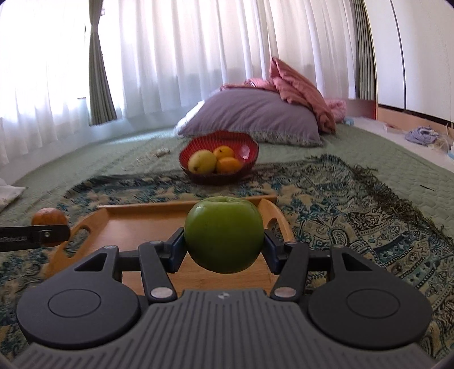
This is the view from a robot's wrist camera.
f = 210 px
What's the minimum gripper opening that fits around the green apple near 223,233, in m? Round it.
0.05 m

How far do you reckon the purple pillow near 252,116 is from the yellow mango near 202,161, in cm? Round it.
46 cm

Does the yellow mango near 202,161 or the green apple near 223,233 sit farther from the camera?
the yellow mango

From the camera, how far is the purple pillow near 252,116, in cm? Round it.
89 cm

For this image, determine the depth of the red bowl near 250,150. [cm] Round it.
57 cm

